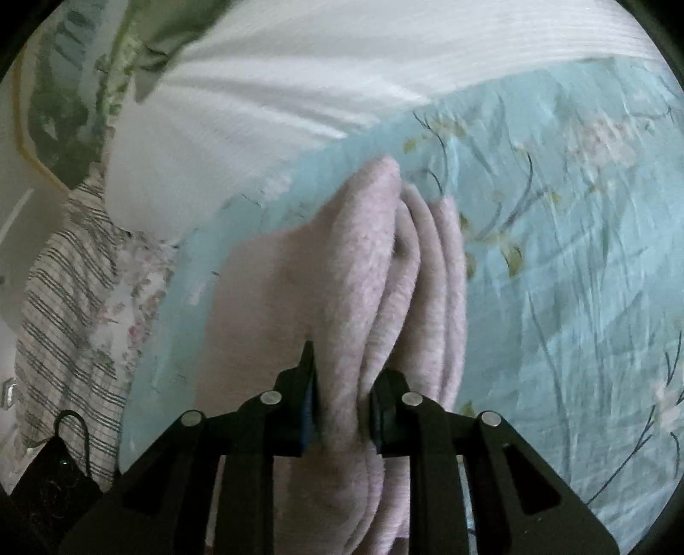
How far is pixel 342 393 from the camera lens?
0.287 ft

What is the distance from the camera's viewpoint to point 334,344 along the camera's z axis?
0.093 m

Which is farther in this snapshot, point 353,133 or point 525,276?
point 353,133

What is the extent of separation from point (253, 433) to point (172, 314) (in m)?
0.585

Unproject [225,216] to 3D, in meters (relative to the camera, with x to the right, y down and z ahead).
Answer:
(-0.236, -0.138, 0.495)

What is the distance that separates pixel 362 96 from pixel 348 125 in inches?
1.97

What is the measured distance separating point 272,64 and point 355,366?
0.378m

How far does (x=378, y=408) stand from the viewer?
7.8 cm

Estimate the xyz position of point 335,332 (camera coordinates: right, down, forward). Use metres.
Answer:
(-0.001, 0.018, 0.094)

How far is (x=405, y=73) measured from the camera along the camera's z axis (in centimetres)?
23.9

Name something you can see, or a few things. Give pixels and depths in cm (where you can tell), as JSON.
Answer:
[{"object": "white striped blanket", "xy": [364, 73], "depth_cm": 25.1}, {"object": "dark green cloth", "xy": [146, 49]}, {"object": "checked cloth", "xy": [64, 308]}, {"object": "pale blue sheet", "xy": [577, 265]}]

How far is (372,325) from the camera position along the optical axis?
0.100m

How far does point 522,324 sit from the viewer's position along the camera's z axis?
4.67 inches

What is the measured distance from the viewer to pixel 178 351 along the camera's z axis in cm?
36.2

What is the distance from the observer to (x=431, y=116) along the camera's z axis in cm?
24.5

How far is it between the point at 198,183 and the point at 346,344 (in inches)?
20.61

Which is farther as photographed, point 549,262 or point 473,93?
point 473,93

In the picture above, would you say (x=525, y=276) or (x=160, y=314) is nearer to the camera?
(x=525, y=276)
